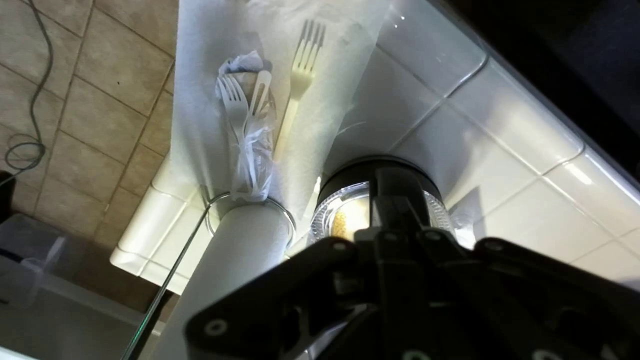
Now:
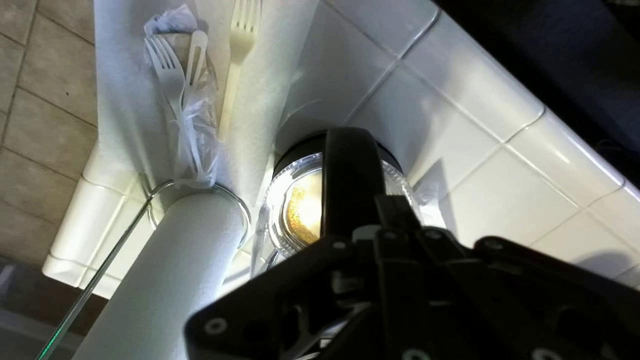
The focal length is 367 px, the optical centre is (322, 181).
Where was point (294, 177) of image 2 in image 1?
[343, 200]
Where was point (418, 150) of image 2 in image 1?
[457, 178]
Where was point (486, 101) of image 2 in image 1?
[526, 138]
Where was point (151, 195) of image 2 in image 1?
[209, 204]
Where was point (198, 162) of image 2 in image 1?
[254, 180]
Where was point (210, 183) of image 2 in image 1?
[263, 197]
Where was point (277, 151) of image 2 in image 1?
[325, 173]
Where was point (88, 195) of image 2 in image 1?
[155, 200]
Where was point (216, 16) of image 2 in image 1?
[280, 57]
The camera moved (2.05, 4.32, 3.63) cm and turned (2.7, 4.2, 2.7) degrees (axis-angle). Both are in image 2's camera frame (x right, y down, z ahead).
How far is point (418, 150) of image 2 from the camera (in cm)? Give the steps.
Match in image 1: (457, 178)
Lens distortion: small
With the camera's turn undone = (457, 178) rotated by (-2.7, -4.2, -2.7) degrees = (427, 190)
Shift in y = 190 - 150 = 40 px
Pixels from centre = 190 - 181 = 9 px
Depth = (focal length * move down - pixels from centre * move ahead) / shift = (367 * 4.32 - 9 * 3.63) / 40 = (1585.44 - 32.67) / 40 = 1552.77 / 40 = 38.8 cm
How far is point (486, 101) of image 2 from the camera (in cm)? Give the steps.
Match in image 1: (526, 138)
Lens distortion: small
With the camera's turn undone = (526, 138) rotated by (-2.7, -4.2, -2.7) degrees = (490, 148)
Shift in y = 148 - 101 = 47 px
Pixels from centre = 148 - 181 = -33 px
Depth = (focal length * move down - pixels from centre * move ahead) / shift = (367 * 4.32 - (-33) * 3.63) / 47 = (1585.44 - (-119.79)) / 47 = 1705.23 / 47 = 36.3 cm
